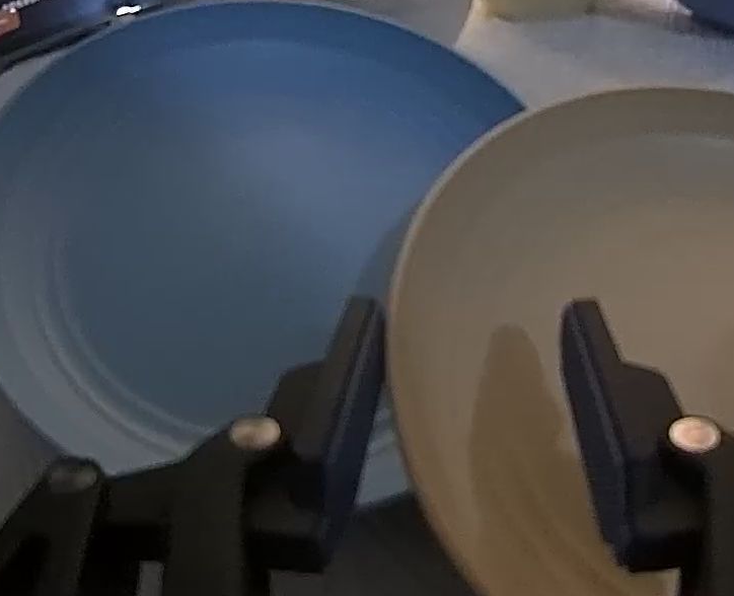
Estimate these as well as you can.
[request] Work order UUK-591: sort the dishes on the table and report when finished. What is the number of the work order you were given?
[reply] UUK-591
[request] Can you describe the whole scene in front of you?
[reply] A blue round dish lies on the left, and a beige round dish on the right overlaps its edge. My two dark gripper fingers are open in the foreground, and parts of other objects show along the top edge on a pale surface. The lighting is fairly dim.
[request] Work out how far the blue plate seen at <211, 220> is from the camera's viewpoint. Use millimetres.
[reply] 189
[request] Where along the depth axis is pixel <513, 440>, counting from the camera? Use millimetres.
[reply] 128
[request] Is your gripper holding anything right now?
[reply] No, its jaws are open and empty.
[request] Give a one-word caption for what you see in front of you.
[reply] Plates
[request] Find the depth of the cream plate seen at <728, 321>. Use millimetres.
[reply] 156
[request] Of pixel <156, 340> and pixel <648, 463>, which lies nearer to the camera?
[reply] pixel <648, 463>
